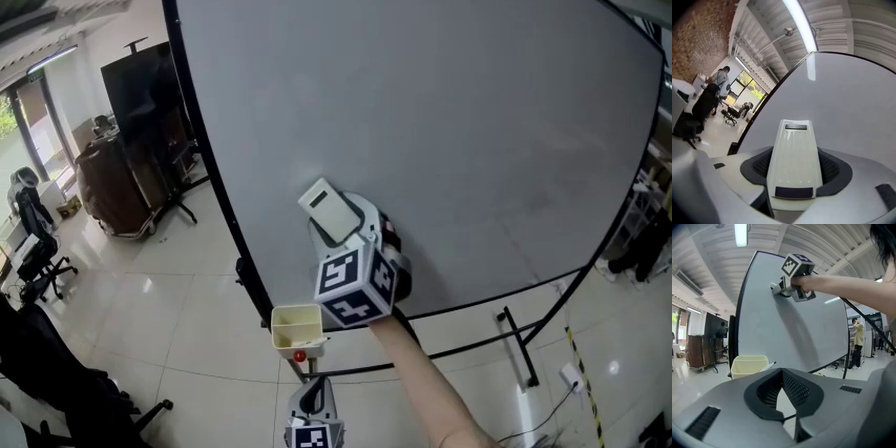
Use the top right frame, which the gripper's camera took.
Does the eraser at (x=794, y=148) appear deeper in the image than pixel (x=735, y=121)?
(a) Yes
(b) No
(b)
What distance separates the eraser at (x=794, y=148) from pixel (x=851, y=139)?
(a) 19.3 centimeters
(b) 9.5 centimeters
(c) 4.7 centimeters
(b)
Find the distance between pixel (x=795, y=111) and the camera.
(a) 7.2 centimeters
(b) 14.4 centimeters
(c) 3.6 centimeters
(b)
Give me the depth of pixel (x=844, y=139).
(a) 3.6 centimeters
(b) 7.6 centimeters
(b)
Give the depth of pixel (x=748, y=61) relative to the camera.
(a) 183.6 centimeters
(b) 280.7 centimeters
(b)
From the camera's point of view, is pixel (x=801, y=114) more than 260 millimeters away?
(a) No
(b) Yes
(a)
